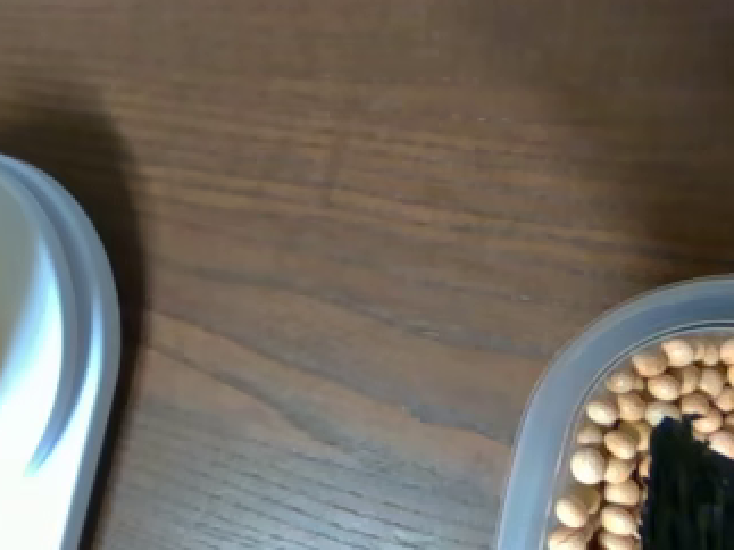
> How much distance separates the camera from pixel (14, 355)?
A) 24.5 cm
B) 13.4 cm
A
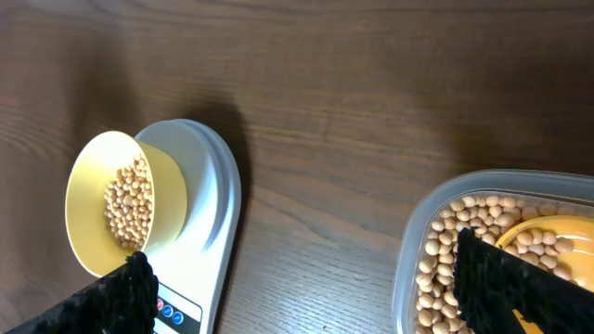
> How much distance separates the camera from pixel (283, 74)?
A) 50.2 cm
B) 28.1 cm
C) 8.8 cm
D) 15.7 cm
B
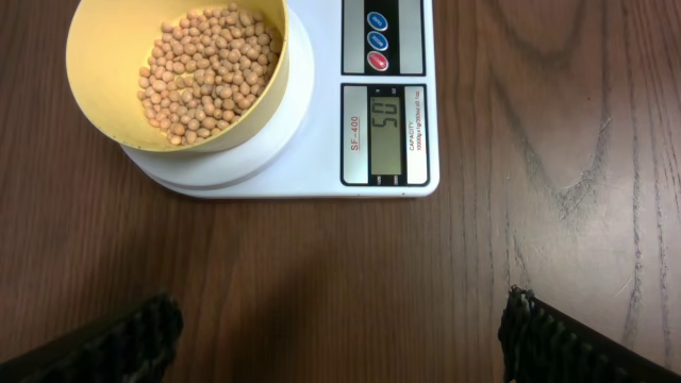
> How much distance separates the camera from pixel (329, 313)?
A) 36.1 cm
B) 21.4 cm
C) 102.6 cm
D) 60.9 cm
B
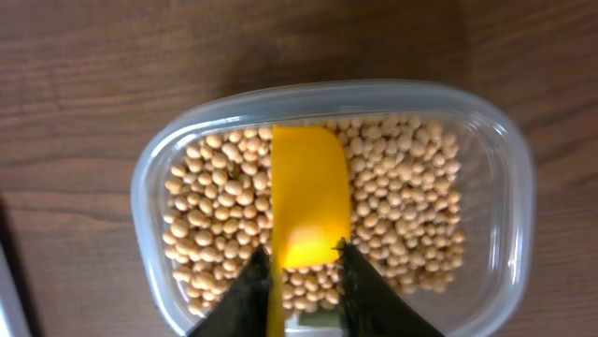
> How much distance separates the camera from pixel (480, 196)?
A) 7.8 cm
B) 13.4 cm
B
